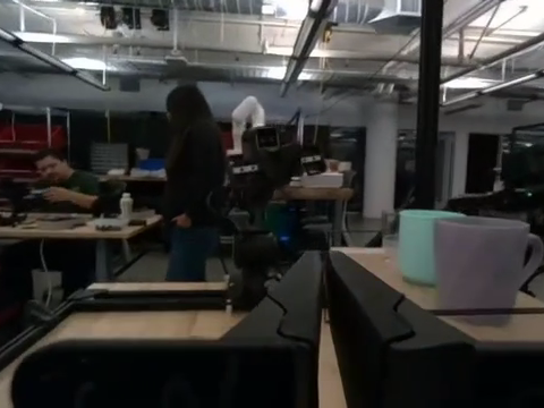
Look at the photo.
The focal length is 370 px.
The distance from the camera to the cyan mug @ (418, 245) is 0.46 m.
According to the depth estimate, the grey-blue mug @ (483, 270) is 0.34 m from the camera.
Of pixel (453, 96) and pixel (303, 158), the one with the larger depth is pixel (453, 96).
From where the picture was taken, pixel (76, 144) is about 4.90 m away.
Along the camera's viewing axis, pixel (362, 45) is 4.95 m out.
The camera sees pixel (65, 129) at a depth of 4.88 m.
